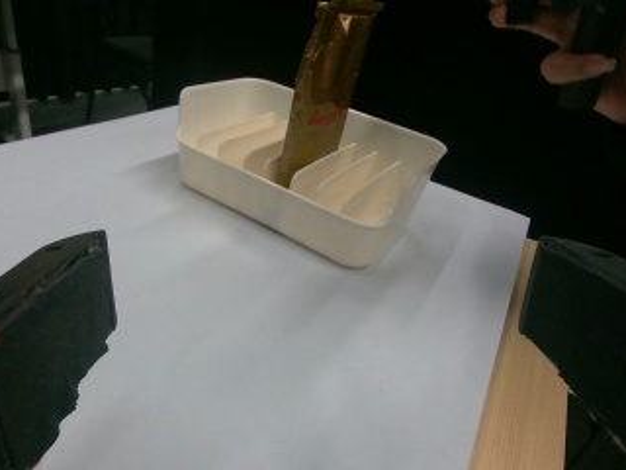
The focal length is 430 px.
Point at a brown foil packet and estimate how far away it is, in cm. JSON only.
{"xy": [331, 63], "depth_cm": 33.6}
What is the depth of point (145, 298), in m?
0.293
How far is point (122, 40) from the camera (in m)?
1.794
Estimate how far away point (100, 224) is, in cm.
35.6
